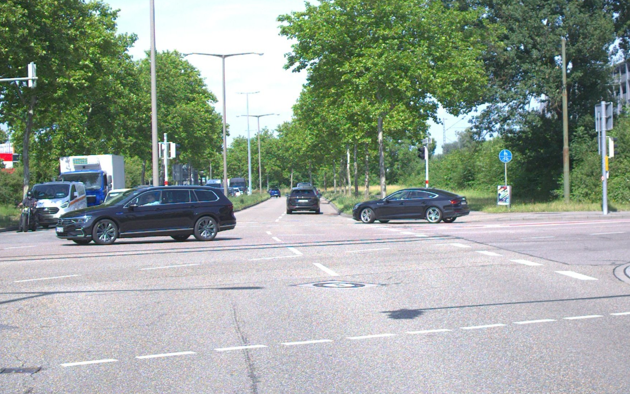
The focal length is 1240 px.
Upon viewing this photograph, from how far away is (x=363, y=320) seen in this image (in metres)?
12.8

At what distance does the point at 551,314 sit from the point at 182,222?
64.3ft

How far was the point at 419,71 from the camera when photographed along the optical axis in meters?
55.3

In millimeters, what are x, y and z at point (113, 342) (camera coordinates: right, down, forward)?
(-1845, 1325, 11331)

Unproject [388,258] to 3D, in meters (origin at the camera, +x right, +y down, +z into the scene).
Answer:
(1.37, 1.13, 22.98)

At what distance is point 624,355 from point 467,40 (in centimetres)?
4861

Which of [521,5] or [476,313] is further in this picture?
[521,5]

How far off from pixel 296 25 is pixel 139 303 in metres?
45.1

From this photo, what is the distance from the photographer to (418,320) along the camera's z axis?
12.9 meters

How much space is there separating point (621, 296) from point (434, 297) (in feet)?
7.71

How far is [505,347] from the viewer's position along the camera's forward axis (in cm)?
1100

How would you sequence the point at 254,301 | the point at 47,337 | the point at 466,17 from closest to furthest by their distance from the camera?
the point at 47,337
the point at 254,301
the point at 466,17

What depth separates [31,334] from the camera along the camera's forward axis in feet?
38.9

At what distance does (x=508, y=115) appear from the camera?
65.7 m

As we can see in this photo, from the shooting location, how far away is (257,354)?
10359 millimetres

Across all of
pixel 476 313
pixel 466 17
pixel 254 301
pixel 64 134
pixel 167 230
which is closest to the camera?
pixel 476 313

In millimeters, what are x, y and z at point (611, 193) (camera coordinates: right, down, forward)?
(13973, -144, 58212)

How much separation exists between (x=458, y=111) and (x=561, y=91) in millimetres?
5616

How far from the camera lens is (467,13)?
5865 cm

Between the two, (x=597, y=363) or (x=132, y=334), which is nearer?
(x=597, y=363)

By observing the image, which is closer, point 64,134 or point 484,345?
point 484,345

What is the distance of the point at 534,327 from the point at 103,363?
4.45 m

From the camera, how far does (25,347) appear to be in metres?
11.0
